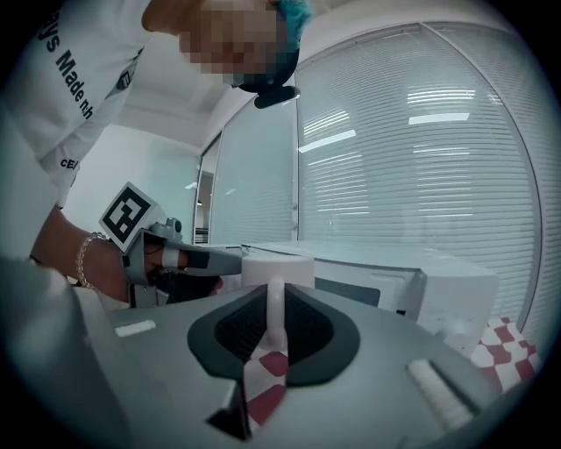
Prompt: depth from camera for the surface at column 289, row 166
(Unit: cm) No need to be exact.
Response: About 73 cm from the camera.

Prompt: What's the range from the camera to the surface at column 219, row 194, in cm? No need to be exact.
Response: It's about 134 cm away.

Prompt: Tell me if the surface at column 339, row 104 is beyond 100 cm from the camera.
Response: no

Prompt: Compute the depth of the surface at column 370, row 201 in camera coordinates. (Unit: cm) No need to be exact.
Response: The depth is 47 cm.

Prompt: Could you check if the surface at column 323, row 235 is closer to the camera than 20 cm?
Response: no

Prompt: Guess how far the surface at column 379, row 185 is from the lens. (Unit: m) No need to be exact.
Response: 0.45 m from the camera.

